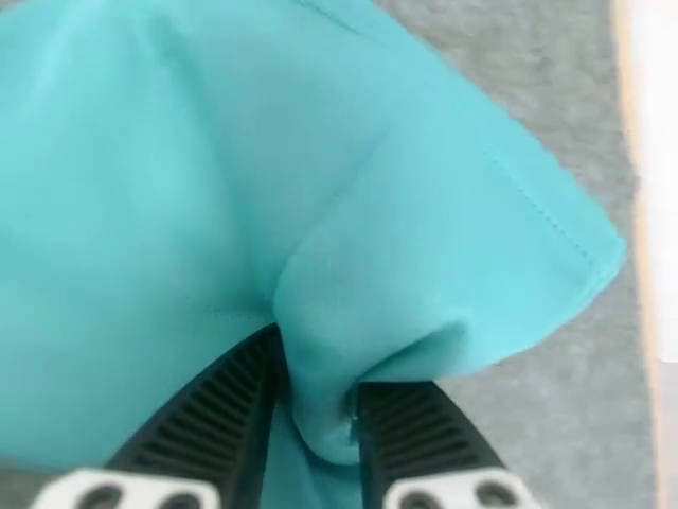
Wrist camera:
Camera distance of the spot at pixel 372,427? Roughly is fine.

approximately 9 cm

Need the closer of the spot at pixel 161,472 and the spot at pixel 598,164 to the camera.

the spot at pixel 161,472

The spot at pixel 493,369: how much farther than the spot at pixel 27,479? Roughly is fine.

approximately 9 cm

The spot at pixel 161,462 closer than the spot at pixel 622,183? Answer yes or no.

yes

